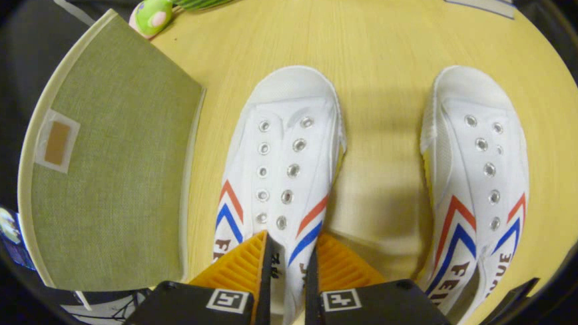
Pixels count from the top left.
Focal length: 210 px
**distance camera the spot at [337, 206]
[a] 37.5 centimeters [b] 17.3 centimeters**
b

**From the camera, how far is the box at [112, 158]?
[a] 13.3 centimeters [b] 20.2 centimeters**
a

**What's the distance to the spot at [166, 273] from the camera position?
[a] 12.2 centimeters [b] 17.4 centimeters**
b

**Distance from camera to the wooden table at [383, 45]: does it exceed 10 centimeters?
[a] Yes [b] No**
a

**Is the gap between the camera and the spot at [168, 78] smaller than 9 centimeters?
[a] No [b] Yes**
a

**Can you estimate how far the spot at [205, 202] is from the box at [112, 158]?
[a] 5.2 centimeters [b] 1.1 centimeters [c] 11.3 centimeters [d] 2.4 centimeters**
c

